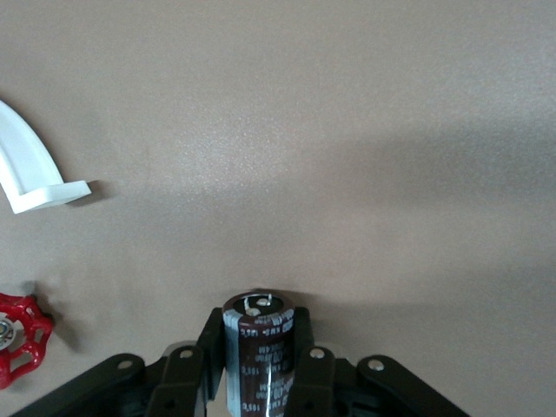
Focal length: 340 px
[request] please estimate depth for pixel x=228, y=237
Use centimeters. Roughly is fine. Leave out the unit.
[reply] 16
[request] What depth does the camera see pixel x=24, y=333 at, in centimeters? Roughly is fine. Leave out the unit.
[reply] 17
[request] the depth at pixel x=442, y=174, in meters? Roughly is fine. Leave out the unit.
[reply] 0.13
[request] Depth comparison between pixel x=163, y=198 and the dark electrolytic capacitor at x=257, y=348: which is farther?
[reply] pixel x=163, y=198
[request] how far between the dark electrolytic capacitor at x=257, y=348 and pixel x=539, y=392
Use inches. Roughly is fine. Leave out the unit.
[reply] 5
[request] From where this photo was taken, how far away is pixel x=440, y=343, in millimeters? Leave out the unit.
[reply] 144
